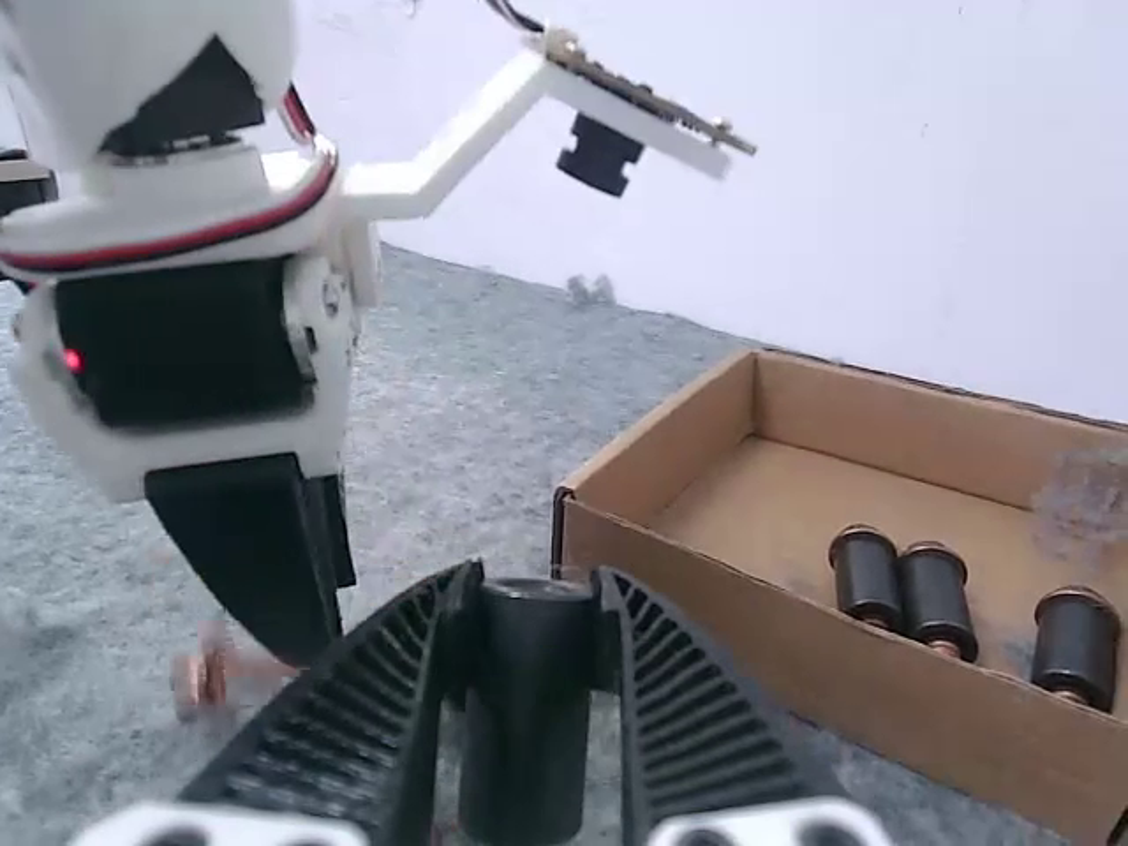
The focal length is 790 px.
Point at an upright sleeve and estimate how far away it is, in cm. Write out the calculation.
Position in the image: (526, 707)
Edges: (465, 707), (590, 719)
Apparent size = sqrt((590 - 465)^2 + (719 - 707)^2) = 126 px
Physical size: about 2.0 cm
Depth = focal length * physical size / apparent size = 790 * 2.0 / 126 = 12.5 cm
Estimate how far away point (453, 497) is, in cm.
31.9
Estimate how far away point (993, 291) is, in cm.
41.2
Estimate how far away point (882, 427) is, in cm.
32.9
